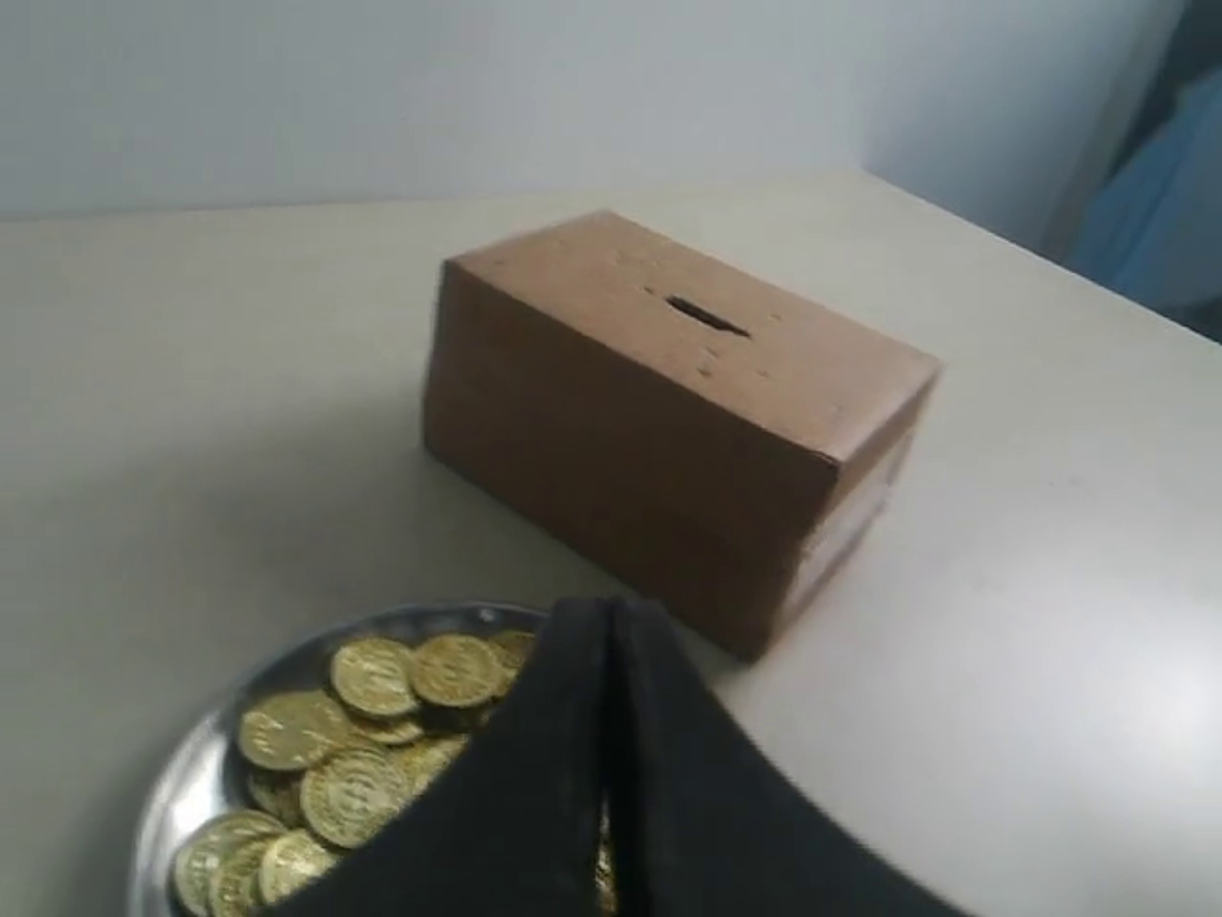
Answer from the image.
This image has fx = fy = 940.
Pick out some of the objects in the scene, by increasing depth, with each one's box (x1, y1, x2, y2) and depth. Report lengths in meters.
gold coin: [172, 810, 284, 917], 0.271 m
gold coin: [258, 829, 338, 906], 0.277 m
round metal tray: [126, 602, 546, 917], 0.294 m
gold coin: [246, 770, 304, 827], 0.297 m
gold coin: [302, 747, 411, 848], 0.299 m
gold coin: [237, 692, 349, 772], 0.312 m
gold coin: [351, 718, 424, 747], 0.330 m
gold coin: [330, 636, 418, 718], 0.339 m
gold coin: [411, 634, 504, 709], 0.347 m
brown cardboard box: [424, 212, 939, 657], 0.370 m

